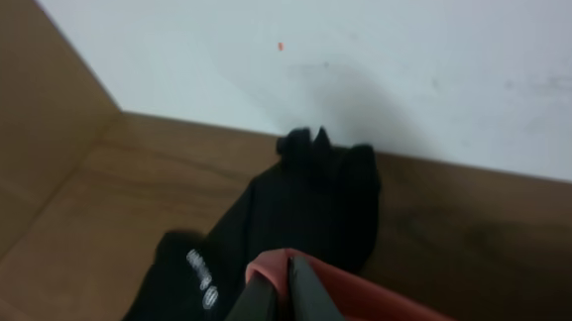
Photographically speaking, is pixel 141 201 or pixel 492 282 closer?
pixel 492 282

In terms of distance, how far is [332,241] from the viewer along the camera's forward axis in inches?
15.00

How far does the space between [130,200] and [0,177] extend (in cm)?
16.9

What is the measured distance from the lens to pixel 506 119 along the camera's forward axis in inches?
14.17

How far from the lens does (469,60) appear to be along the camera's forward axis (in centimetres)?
31.9

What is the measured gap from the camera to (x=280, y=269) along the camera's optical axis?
8.4cm

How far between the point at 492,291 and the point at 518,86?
218 millimetres

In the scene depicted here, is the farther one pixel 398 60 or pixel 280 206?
pixel 280 206

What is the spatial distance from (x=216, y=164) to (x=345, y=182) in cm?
20.7

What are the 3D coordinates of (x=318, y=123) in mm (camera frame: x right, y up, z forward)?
(47, 53, 464)

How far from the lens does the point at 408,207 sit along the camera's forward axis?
41.6 centimetres

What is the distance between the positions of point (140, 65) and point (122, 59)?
0.101 ft

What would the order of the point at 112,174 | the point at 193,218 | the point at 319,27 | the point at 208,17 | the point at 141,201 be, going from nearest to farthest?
the point at 319,27
the point at 208,17
the point at 193,218
the point at 141,201
the point at 112,174

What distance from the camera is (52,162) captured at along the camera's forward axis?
0.499 m

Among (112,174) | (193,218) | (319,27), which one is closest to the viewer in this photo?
(319,27)

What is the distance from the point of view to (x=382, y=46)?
337 millimetres

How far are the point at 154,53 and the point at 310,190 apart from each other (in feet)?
0.964

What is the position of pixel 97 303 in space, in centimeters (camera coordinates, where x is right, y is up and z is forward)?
(-23.4, -17.8, 39.5)

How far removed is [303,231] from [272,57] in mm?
216

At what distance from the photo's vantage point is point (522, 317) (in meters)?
0.327

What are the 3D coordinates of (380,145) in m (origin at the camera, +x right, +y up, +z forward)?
(0.134, 0.022, 0.461)

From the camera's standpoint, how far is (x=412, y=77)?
0.355m

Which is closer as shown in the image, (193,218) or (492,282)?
(492,282)
